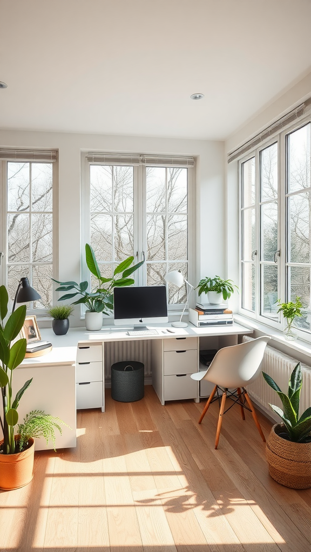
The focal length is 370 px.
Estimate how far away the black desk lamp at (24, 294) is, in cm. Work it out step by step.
Endpoints: (12, 311), (40, 297)
Actual size ≈ 23.2 cm
Apparent size = √((40 - 12)² + (311 - 297)²) = 31 px
Distance = focal length · actual size / apparent size = 370 · 23.2 / 31 = 276.9 cm
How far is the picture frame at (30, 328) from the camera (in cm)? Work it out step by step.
Endpoints: (26, 316), (33, 342)
Actual size ≈ 21.8 cm
Apparent size = √((33 - 26)² + (342 - 316)²) = 27 px
Distance = focal length · actual size / apparent size = 370 · 21.8 / 27 = 298.7 cm
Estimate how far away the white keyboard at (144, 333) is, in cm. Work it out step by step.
Endpoints: (126, 333), (158, 332)
Actual size ≈ 29.4 cm
Apparent size = √((158 - 126)² + (333 - 332)²) = 32 px
Distance = focal length · actual size / apparent size = 370 · 29.4 / 32 = 339.9 cm
